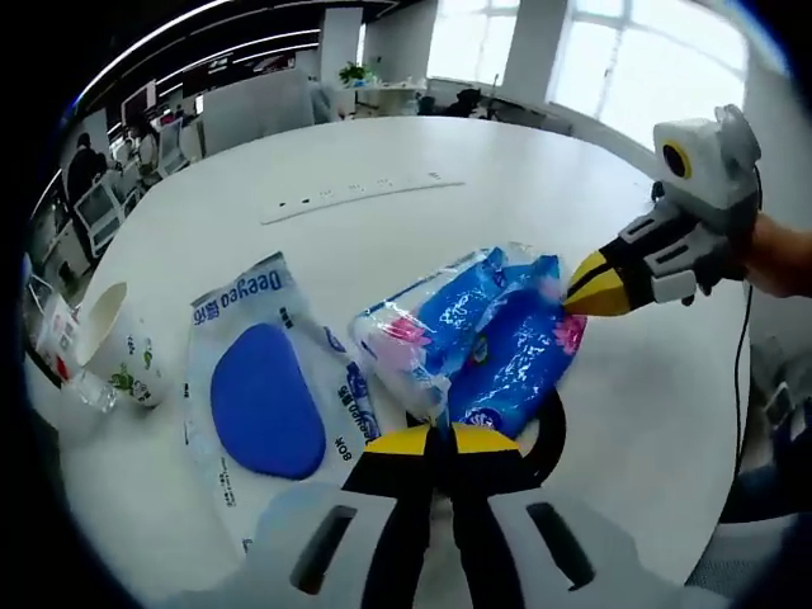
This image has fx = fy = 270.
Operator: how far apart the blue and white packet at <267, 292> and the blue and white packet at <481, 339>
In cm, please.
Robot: 16.5
